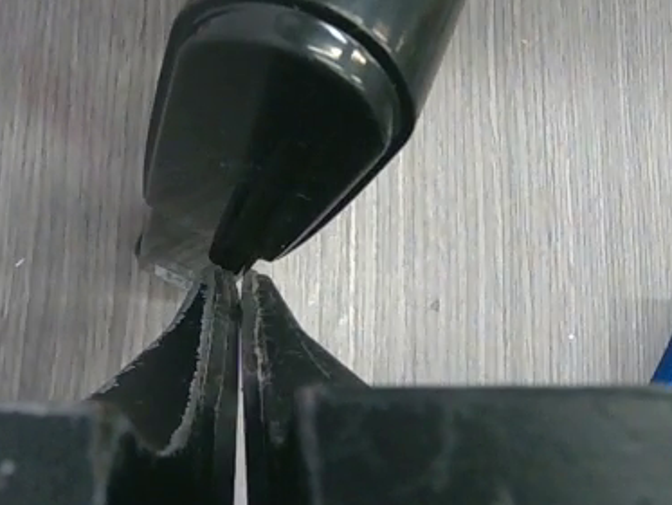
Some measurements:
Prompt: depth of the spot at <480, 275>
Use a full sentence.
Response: Along the camera's viewing axis, the spot at <480, 275> is 9.8 inches out.

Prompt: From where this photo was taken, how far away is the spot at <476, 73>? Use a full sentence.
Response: The camera is separated from the spot at <476, 73> by 10.1 inches.

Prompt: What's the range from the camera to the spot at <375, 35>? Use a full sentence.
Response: The picture puts the spot at <375, 35> at a depth of 2.8 inches.

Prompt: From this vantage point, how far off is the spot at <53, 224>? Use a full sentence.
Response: The spot at <53, 224> lies at roughly 8.2 inches from the camera.

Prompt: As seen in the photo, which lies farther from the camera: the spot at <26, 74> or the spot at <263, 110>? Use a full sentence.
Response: For the spot at <26, 74> versus the spot at <263, 110>, the deeper object is the spot at <26, 74>.

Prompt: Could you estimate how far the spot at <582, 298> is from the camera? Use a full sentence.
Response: The camera is separated from the spot at <582, 298> by 10.3 inches.

